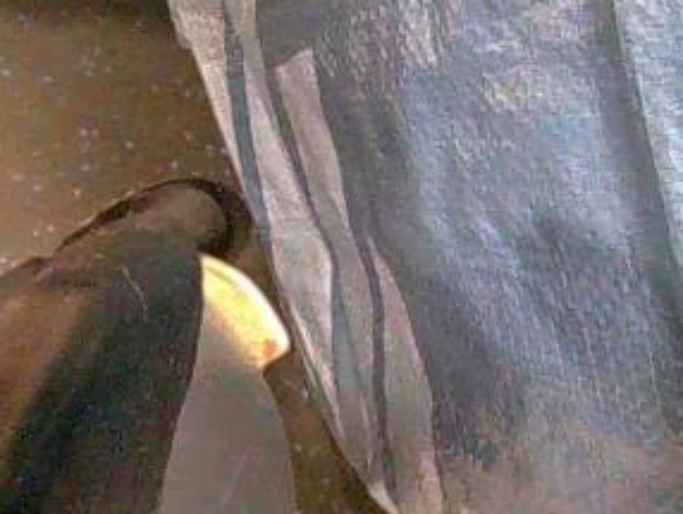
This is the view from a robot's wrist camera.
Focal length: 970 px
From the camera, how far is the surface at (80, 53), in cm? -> 60.2 centimetres
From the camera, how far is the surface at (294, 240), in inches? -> 14.0 inches
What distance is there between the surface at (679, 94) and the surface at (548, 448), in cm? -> 9.9 centimetres
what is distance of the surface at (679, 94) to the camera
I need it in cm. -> 12.9 centimetres
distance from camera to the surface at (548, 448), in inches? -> 8.1 inches
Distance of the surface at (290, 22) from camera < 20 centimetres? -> nope
